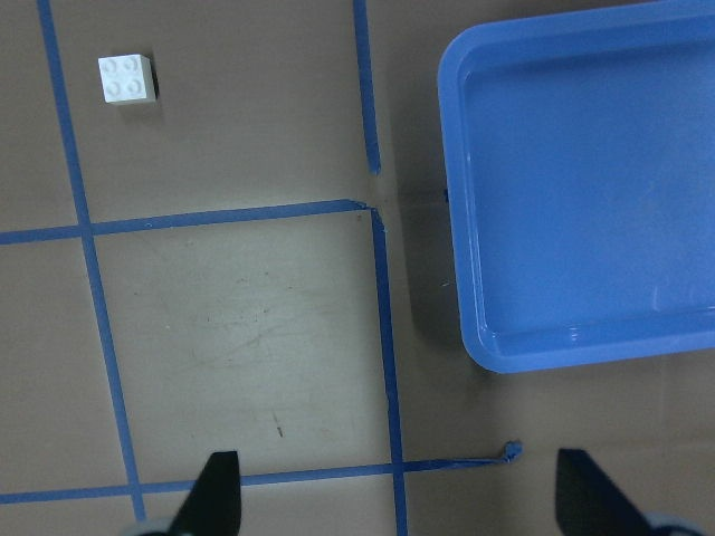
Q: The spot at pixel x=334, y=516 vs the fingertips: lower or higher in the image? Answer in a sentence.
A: The spot at pixel x=334, y=516 is lower in the image.
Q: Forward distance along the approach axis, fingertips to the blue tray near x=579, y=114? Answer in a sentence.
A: The blue tray near x=579, y=114 is 26.7 cm ahead.
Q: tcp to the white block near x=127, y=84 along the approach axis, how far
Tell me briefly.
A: 24.5 cm ahead.
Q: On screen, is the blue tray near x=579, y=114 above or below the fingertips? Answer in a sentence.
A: In the photo, the blue tray near x=579, y=114 is above the fingertips.
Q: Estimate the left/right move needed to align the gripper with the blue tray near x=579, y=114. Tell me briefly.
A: About 15.8 cm right, I think.
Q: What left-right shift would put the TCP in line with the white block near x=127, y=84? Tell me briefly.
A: About 18.8 cm left.
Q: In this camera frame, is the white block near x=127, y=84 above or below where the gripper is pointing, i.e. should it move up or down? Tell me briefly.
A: Direction: up.
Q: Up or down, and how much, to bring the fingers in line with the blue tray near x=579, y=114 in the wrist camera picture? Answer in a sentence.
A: The blue tray near x=579, y=114 is 15.1 cm up.
